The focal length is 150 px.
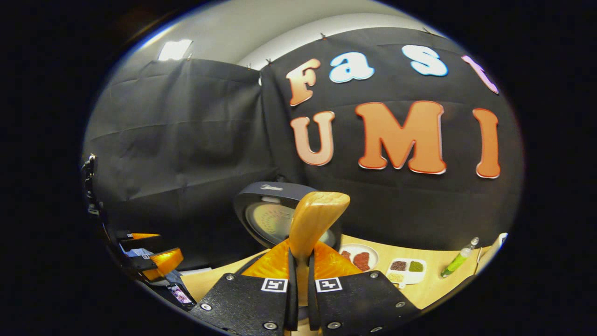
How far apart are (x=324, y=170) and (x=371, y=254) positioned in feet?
1.642

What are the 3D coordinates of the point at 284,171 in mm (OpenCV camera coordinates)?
(-98, 1, 991)

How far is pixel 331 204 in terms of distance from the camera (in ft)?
0.287

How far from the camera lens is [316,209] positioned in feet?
0.287

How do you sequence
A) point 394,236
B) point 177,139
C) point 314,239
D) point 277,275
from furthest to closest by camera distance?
point 177,139 > point 394,236 > point 314,239 > point 277,275

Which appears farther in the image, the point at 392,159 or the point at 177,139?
the point at 177,139

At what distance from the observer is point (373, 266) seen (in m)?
0.387

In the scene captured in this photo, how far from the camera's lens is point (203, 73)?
66.5 centimetres

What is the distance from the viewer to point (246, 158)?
3.091 ft

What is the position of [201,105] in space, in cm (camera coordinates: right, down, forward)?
(-61.7, -47.1, 70.6)

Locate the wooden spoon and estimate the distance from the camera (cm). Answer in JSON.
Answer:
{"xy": [313, 224], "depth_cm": 9.0}

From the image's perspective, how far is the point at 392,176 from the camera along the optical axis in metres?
0.514

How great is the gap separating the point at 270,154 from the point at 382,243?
939 millimetres

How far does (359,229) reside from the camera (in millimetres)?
646

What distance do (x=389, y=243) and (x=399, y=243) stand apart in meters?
0.051

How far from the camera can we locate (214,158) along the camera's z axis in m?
0.793

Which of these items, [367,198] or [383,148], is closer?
[383,148]

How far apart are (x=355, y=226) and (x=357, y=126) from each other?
53.3 cm
